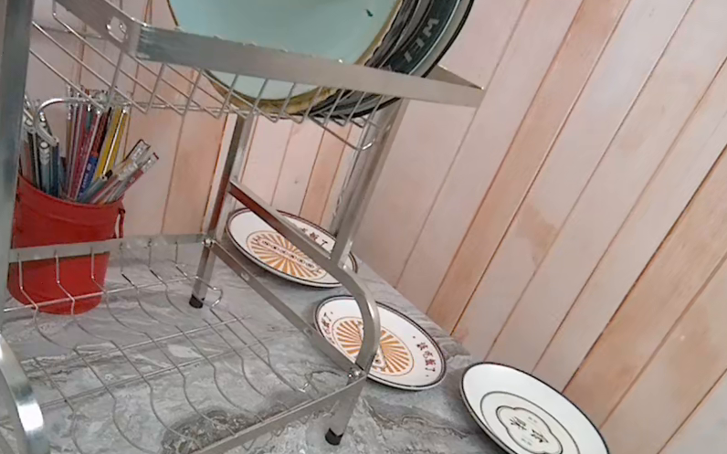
Distance, point <301, 343> to point <161, 254>?
[a] 17 inches
[b] 8 inches
[b] 8 inches
For this image, determine the depth of point <301, 343>.
[a] 55 inches
[b] 15 inches
[c] 107 inches
[d] 28 inches
[d] 28 inches
Who's closer to the camera, point <211, 288> or point <277, 375>?
[a] point <277, 375>
[b] point <211, 288>
[a] point <277, 375>
Give the depth of point <420, 385> relative to the camera.
[a] 42 inches
[b] 29 inches
[b] 29 inches
What distance separates point <161, 254> from the camera?
[a] 30 inches
[b] 10 inches
[c] 18 inches
[d] 52 inches
[a] 30 inches
What's the camera depth reading for point <690, 246>?
[a] 31 inches
[b] 51 inches
[a] 31 inches
What depth does the camera see point <576, 243> at?
[a] 34 inches
[b] 22 inches
[a] 34 inches
How far is point <420, 385> to point <690, 246>?
[a] 9 inches
[b] 14 inches
[c] 23 inches
[b] 14 inches
